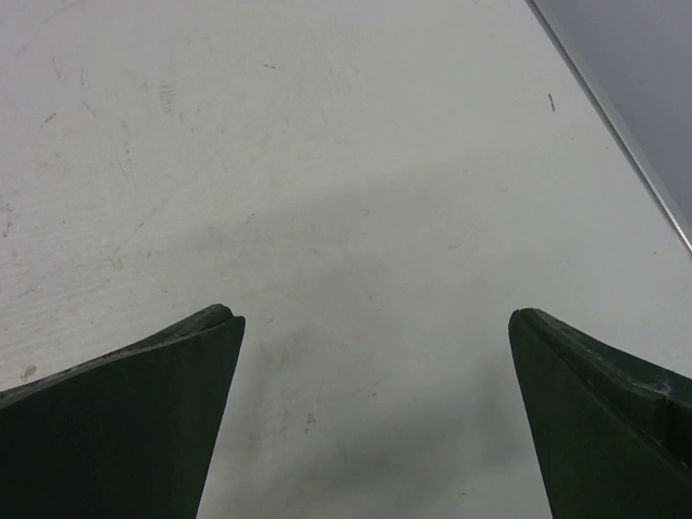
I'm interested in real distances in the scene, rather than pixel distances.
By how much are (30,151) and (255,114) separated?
0.331 feet

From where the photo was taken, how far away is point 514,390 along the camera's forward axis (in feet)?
0.667

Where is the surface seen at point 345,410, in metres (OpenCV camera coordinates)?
(0.000, 0.062, 0.192)

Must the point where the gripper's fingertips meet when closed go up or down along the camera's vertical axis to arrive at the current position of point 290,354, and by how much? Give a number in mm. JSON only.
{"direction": "down", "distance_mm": 21}

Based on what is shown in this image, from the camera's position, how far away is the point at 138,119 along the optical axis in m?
0.233

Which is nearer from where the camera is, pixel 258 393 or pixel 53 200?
pixel 258 393

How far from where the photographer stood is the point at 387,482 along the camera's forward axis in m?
0.183

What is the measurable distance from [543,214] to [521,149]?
41 millimetres

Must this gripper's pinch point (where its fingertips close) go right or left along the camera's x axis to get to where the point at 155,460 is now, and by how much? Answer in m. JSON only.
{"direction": "left", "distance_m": 0.048}

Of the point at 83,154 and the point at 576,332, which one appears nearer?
the point at 576,332

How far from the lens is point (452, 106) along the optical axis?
262 mm

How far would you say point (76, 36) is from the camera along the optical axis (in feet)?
0.811

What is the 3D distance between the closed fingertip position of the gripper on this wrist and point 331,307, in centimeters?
6.1

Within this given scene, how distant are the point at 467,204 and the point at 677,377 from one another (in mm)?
163

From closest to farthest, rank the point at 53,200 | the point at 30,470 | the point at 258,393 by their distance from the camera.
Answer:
1. the point at 30,470
2. the point at 258,393
3. the point at 53,200

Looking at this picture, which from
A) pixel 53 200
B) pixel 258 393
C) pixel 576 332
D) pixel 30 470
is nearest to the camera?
pixel 30 470

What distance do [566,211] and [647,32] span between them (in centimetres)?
14.5

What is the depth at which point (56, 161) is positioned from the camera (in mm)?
219

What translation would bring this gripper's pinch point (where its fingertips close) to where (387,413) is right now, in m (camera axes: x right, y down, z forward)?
(0.008, 0.046, 0.044)

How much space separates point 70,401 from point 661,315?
0.835ft

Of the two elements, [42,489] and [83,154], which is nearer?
[42,489]

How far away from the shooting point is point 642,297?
23.1 centimetres

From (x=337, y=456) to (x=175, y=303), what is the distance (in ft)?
0.299

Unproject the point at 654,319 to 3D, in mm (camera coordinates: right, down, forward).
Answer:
(158, 31, 226)

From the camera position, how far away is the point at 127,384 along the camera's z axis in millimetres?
89

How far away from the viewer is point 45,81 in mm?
235

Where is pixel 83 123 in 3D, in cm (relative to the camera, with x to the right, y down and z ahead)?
(-12.2, -6.4, 22.8)
